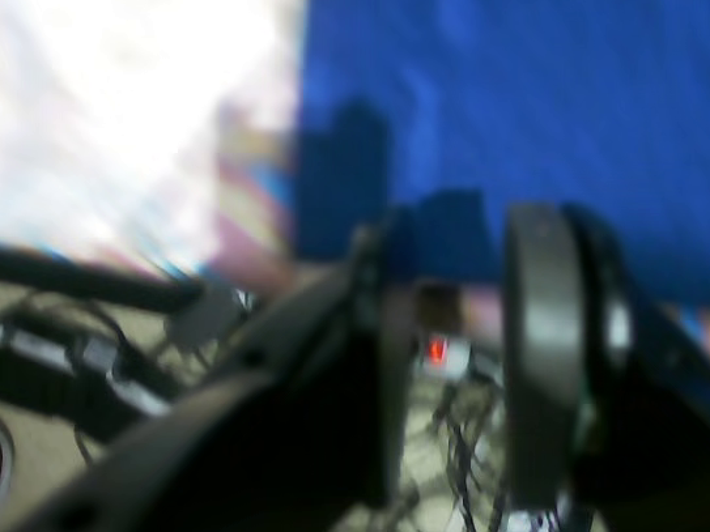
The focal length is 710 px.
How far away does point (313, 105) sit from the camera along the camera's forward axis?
0.583ft

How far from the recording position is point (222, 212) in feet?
0.59

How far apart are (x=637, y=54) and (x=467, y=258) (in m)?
0.07

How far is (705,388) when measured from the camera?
3.02 inches

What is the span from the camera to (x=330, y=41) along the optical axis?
17.7 cm

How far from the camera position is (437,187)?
0.18 m

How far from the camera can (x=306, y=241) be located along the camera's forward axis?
17.8 centimetres

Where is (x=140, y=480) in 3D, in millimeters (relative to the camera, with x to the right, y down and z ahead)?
(-20, 20, 71)

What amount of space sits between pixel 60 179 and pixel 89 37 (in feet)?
0.11

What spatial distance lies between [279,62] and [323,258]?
4.8 cm

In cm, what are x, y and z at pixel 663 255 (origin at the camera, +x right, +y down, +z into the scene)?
(7.9, -0.3, 17.2)

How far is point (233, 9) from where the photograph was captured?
17.9 cm

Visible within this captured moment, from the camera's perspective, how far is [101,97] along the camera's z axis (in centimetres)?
18.1

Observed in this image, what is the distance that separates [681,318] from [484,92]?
0.08m

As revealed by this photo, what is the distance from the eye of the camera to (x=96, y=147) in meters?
0.18

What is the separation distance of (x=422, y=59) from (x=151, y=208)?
0.244 feet

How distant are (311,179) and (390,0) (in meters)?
0.05

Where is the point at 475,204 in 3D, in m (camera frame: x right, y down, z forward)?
(0.030, -0.015, 0.175)
